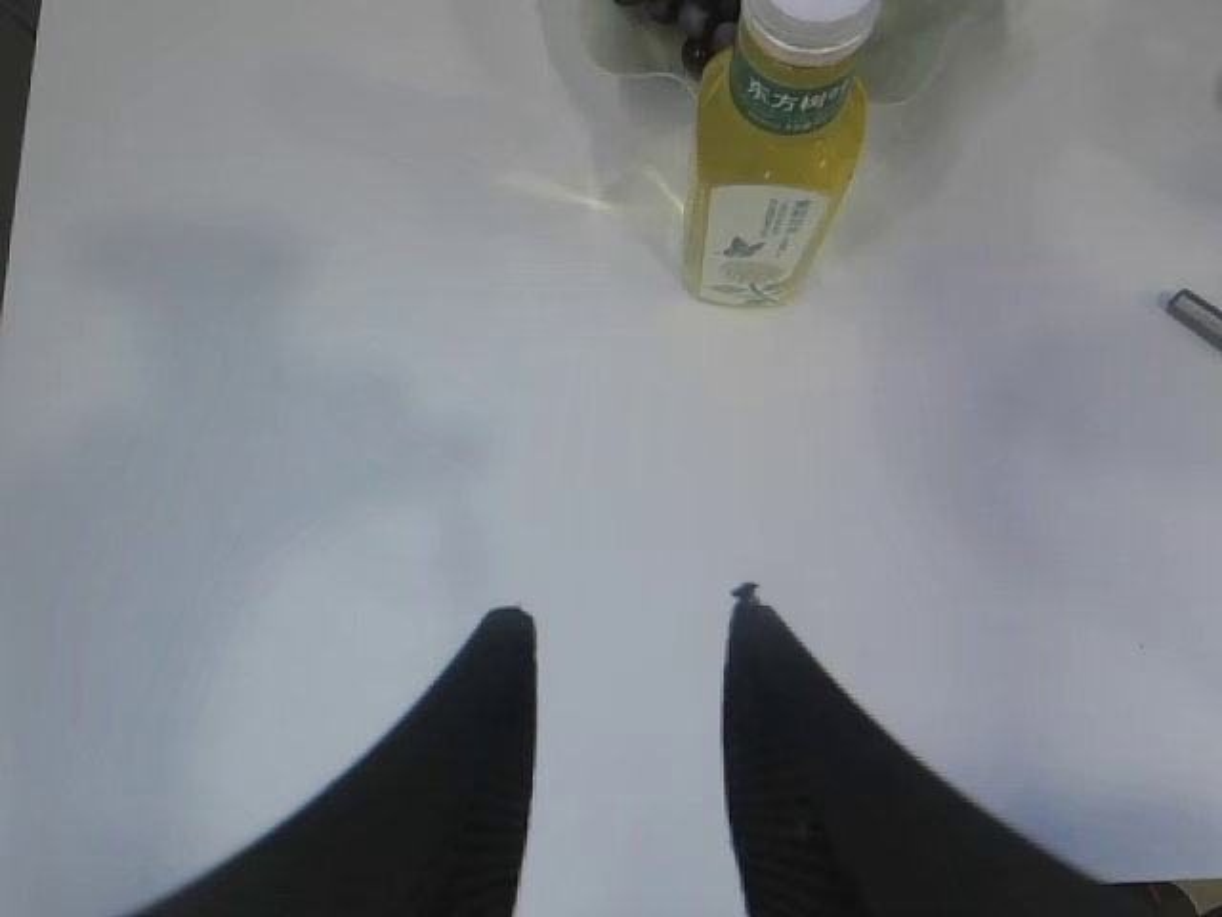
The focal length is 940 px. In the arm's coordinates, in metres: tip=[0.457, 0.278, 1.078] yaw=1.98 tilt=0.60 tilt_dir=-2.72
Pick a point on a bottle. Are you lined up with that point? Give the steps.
Bottle: pixel (783, 96)
Spot straight below the gripper: (626, 656)
Gap right in the picture: about 0.049 m
Gap up in the picture: about 0.177 m
Picture right, in the arm's axes = (cos(yaw), sin(yaw)) = (cos(1.98), sin(1.98)) = (-0.398, 0.917)
Picture up, in the arm's axes = (-sin(yaw), cos(yaw)) = (-0.917, -0.398)
Move = gap right * picture right + gap up * picture up = 0.049 * (-0.398, 0.917) + 0.177 * (-0.917, -0.398) = (-0.182, -0.026) m
Target = tip + move = (0.457, 0.278) + (-0.182, -0.026) = (0.275, 0.252) m
Distance to move = sqrt((-0.182)^2 + (-0.026)^2) = 0.184 m
Lined up (within 0.02 m)? 0.184 >= 0.02, so no
